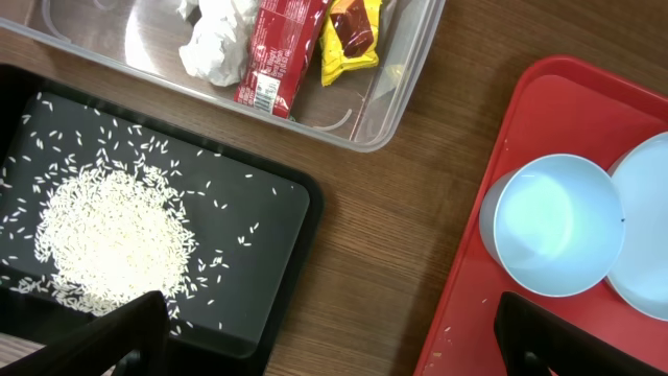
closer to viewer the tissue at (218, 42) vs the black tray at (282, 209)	tissue
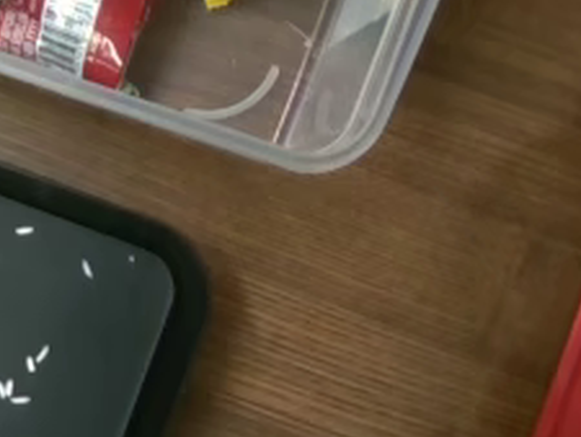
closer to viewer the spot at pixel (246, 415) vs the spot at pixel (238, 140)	spot at pixel (238, 140)
